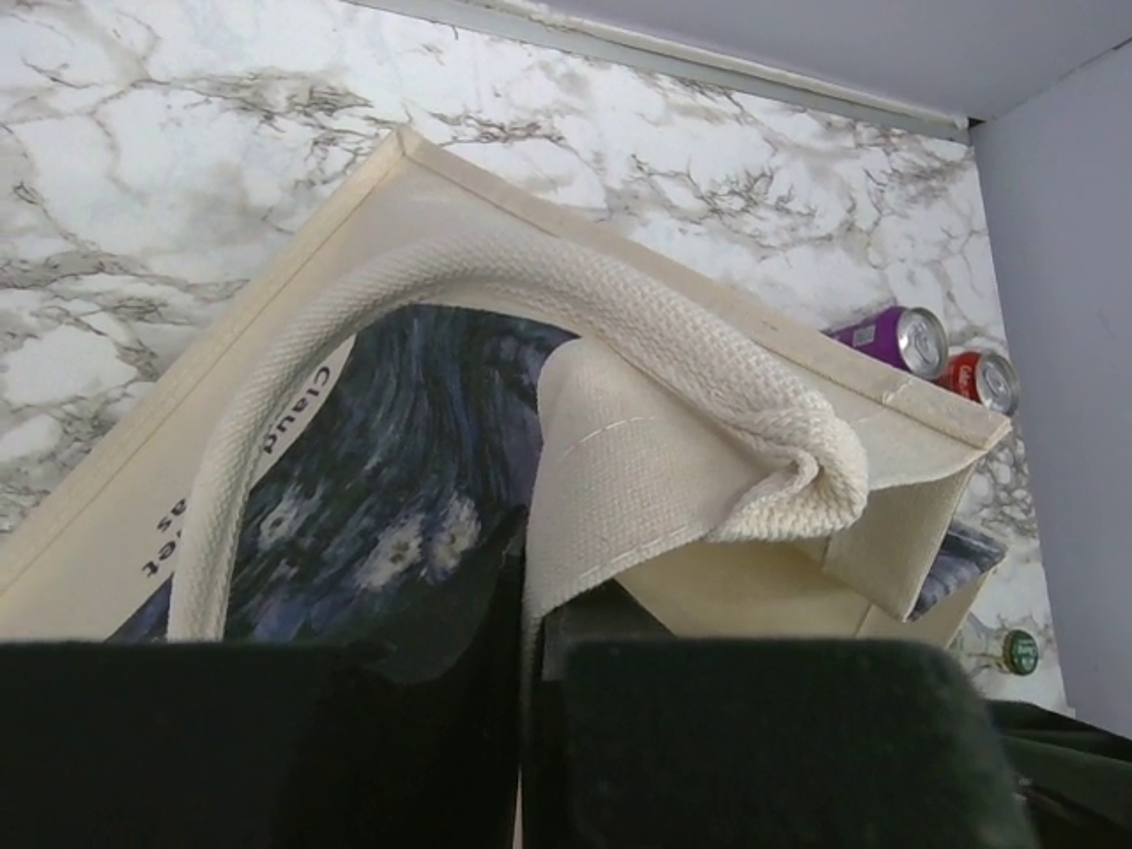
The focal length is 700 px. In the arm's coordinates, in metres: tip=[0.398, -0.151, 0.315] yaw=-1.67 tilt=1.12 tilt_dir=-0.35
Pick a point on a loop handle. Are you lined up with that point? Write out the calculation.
Loop handle: at (673, 345)
Going straight down, the gripper lands at: (538, 519)
Offset right in the image ≈ 0.000 m
Offset up in the image ≈ 0.024 m
Image right, in the arm's axes = (cos(yaw), sin(yaw)) = (cos(-1.67), sin(-1.67)) = (-0.099, -0.995)
Image up, in the arm's axes = (-sin(yaw), cos(yaw)) = (0.995, -0.099)
Move = offset right × image right + offset up × image up = 0.000 × (-0.099, -0.995) + 0.024 × (0.995, -0.099) = (0.024, -0.002) m
Target = tip + move = (0.398, -0.151) + (0.024, -0.002) = (0.422, -0.153) m
Distance to move = √(0.024² + (-0.002)²) = 0.024 m
Lined up (within 0.02 m)? 0.024 ≥ 0.02, so no
